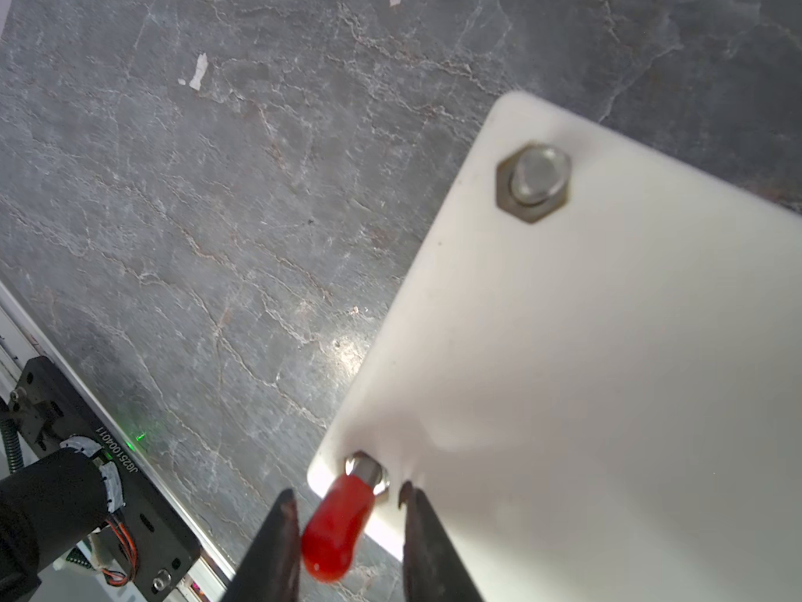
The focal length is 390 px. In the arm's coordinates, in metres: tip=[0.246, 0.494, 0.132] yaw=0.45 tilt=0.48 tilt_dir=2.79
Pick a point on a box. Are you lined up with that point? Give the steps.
Box: pixel (634, 405)
Where the gripper would land: (349, 516)
Offset right in the picture ≈ 0.058 m
Offset up in the picture ≈ 0.032 m
Picture right, in the arm's axes = (cos(yaw), sin(yaw)) = (cos(0.45), sin(0.45)) = (0.900, 0.435)
Picture up, in the arm's axes = (-sin(yaw), cos(yaw)) = (-0.435, 0.900)
Move = offset right · picture right + offset up · picture up = 0.058 · (0.900, 0.435) + 0.032 · (-0.435, 0.900) = (0.038, 0.054) m
New position = tip + move = (0.246, 0.494) + (0.038, 0.054) = (0.284, 0.548) m
Distance to move = √(0.038² + 0.054²) = 0.066 m
Lined up (within 0.02 m)? 0.066 ≥ 0.02, so no
